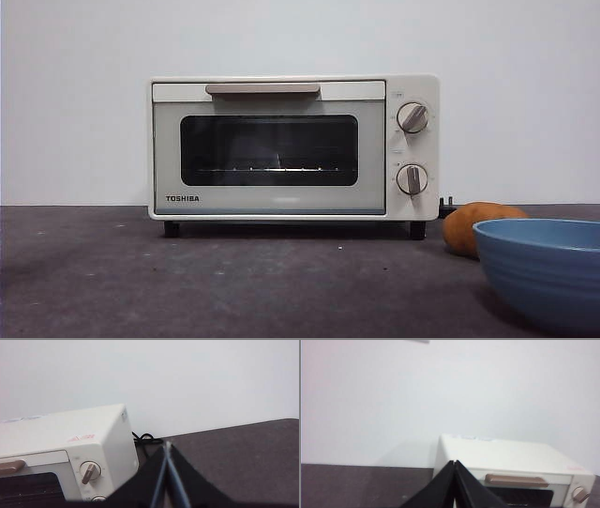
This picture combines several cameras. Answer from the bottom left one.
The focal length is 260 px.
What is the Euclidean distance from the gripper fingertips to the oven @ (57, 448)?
14.5 in
